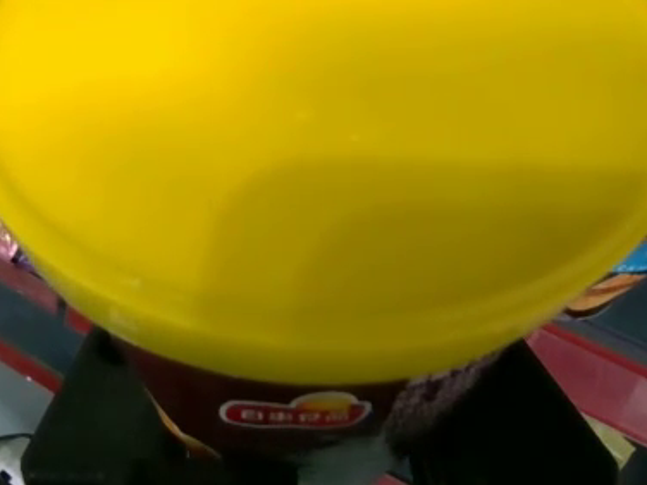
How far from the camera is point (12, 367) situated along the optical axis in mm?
1106

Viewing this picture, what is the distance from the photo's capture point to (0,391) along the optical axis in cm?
109.9

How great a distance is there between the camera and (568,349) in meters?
0.301

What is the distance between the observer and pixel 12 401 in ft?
3.583

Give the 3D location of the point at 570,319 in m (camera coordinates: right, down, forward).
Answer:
(0.119, 0.037, 0.303)

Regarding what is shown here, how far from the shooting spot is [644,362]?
0.297 metres

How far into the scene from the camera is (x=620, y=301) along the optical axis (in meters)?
0.310

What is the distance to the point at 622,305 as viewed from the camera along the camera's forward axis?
0.309m

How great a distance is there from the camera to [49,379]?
106.1 cm

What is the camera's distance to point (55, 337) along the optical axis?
1075 mm
